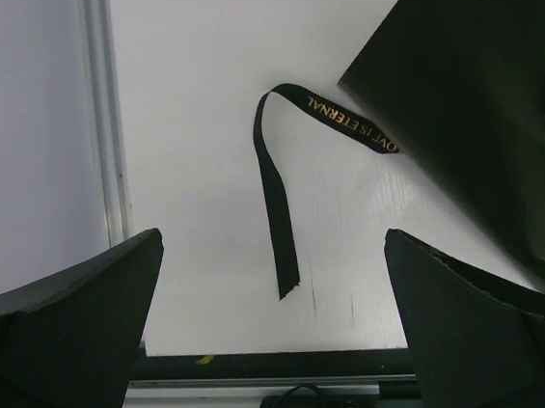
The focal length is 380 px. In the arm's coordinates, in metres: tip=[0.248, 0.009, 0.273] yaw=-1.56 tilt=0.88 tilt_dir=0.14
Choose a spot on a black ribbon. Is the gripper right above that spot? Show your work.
Black ribbon: pixel (326, 111)
Spot straight below the gripper: (314, 204)
Offset right in the image ~ 0.013 m
Offset up in the image ~ 0.099 m
Image right, in the arm's axes = (cos(yaw), sin(yaw)) = (cos(-1.56), sin(-1.56)) = (0.011, -1.000)
Image up, in the arm's axes = (-sin(yaw), cos(yaw)) = (1.000, 0.011)
Move = offset right * image right + offset up * image up = 0.013 * (0.011, -1.000) + 0.099 * (1.000, 0.011) = (0.099, -0.012) m
Target = tip + move = (0.248, 0.009) + (0.099, -0.012) = (0.347, -0.003) m
Distance to move = sqrt(0.099**2 + (-0.012)**2) = 0.100 m
Lined up (within 0.02 m)? 0.100 >= 0.02, so no
